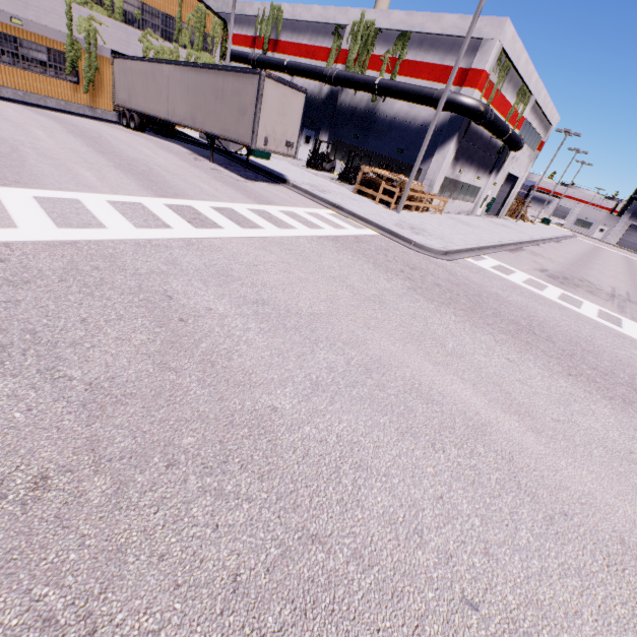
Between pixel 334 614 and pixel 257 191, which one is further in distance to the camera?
pixel 257 191

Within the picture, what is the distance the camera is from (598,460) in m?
4.80

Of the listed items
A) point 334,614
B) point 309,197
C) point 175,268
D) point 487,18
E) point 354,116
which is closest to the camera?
point 334,614

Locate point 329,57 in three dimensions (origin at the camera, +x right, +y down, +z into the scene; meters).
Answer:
(0.92, -21.34, 26.80)

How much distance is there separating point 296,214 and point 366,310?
689 cm

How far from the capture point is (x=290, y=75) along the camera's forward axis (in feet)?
94.8

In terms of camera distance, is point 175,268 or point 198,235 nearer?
point 175,268

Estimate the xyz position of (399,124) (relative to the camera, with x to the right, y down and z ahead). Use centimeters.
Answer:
(601, -1431, 2415)

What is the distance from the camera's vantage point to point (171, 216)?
27.6 ft

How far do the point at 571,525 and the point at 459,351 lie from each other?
132 inches

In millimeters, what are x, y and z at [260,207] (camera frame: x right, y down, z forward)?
(-2091, -3993, 11791)

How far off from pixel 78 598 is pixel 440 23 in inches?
1160

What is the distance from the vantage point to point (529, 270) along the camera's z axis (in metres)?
16.3

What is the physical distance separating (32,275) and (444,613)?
6336 mm

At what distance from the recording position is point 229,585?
233 centimetres

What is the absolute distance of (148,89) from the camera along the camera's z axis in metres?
18.9

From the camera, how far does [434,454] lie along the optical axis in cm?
398

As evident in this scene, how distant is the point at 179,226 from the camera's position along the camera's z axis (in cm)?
802

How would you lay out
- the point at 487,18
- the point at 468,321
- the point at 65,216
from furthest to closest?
the point at 487,18 → the point at 468,321 → the point at 65,216

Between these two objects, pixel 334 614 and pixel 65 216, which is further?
pixel 65 216

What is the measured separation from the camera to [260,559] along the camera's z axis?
8.29 feet

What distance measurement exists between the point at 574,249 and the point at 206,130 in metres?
36.6

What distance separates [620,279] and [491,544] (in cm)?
2867
